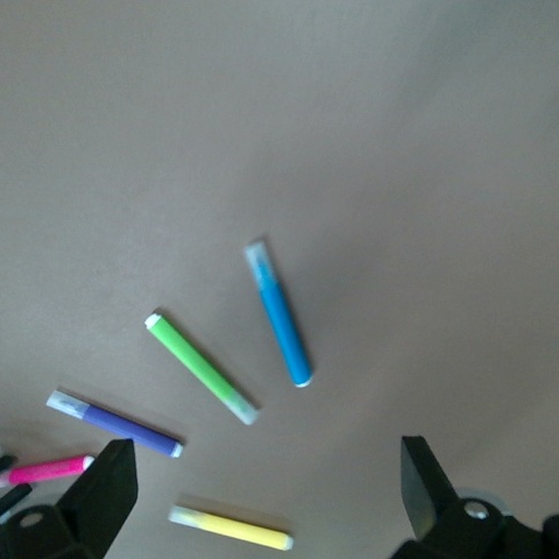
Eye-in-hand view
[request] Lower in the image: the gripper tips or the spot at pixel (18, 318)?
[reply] The gripper tips.
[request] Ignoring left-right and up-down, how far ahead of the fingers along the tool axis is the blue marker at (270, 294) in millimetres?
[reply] 197 mm.
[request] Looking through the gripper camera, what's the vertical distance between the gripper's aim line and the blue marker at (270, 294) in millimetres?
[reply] Up: 27 mm.
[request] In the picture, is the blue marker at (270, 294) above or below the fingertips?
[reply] Above.
